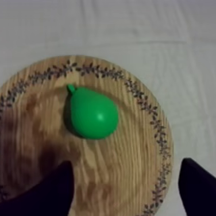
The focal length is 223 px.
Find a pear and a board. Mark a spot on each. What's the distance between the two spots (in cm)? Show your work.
Pear: pixel (92, 112), depth ≈ 31.3 cm
Board: pixel (119, 166), depth ≈ 35.4 cm
Difference across the image ≈ 9.6 cm
Depth difference = 35.4 - 31.3 = 4.1 cm
Distance = √(difference across the image² + depth difference²) = √(9.6² + 4.1²) = 10.4 cm
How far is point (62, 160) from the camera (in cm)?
32.4
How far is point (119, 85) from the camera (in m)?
0.373
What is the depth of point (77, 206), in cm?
31.8
